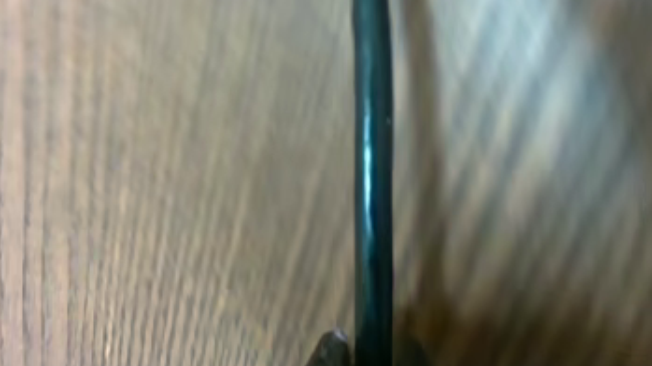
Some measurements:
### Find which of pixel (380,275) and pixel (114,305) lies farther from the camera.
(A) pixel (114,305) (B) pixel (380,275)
(A)

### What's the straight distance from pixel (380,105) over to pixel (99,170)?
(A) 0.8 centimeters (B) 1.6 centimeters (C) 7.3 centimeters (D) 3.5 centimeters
(C)

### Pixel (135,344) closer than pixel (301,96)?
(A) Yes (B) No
(B)

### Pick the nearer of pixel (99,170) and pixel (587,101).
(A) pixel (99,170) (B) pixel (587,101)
(B)

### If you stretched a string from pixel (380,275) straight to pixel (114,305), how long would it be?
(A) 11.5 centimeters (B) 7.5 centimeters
(B)

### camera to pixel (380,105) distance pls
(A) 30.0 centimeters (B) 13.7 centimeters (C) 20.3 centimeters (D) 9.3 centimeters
(D)

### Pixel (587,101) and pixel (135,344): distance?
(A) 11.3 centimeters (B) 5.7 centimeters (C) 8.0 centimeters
(A)

